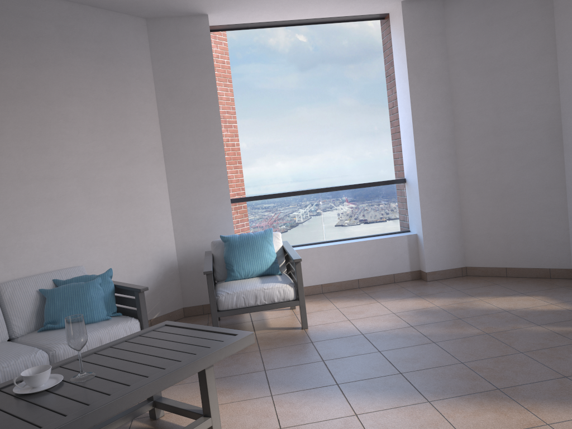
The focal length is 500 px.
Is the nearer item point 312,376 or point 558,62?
point 312,376

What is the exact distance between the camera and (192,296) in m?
4.91

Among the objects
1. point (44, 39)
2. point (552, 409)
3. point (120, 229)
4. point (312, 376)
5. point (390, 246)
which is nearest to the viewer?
point (552, 409)

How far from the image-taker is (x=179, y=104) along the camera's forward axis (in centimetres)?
478

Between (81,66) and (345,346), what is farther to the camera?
(81,66)

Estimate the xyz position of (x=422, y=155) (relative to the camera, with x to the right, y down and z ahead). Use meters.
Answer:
(1.41, -0.61, 5.15)

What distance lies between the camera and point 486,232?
512 centimetres

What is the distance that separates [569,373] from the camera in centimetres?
277

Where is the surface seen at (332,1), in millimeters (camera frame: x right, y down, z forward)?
(451, -2062, 4794)

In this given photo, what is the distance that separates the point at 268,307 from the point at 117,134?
2025 millimetres

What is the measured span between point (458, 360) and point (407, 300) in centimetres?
148

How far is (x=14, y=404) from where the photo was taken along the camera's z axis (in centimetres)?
203

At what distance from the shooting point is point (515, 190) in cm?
490

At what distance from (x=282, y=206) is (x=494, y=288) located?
2246mm

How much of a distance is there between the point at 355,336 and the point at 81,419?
92.2 inches

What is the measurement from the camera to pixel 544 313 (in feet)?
12.6

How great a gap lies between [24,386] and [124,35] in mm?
3339

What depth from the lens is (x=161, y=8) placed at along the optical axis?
448cm

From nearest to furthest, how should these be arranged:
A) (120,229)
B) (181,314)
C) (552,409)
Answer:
1. (552,409)
2. (120,229)
3. (181,314)

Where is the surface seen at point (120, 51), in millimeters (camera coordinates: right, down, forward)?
(-1485, -1465, 4458)

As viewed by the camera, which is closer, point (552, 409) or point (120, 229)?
point (552, 409)

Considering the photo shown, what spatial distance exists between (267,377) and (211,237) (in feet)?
6.55

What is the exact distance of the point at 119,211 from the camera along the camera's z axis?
437cm
